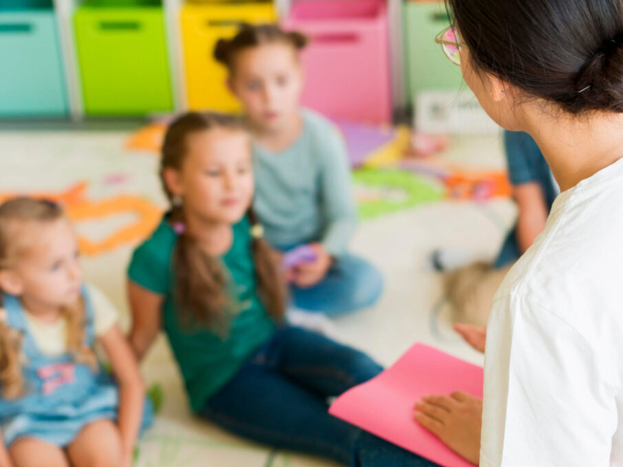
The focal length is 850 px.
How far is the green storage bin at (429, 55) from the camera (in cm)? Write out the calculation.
Opposite edges: (413, 0), (434, 89)
Physical span ~ 31.0 cm
Span in the image = sqrt((434 - 413)**2 + (89 - 0)**2) = 91 px
Depth = focal length * physical span / span in the image = 850 * 31.0 / 91 = 289.6 cm
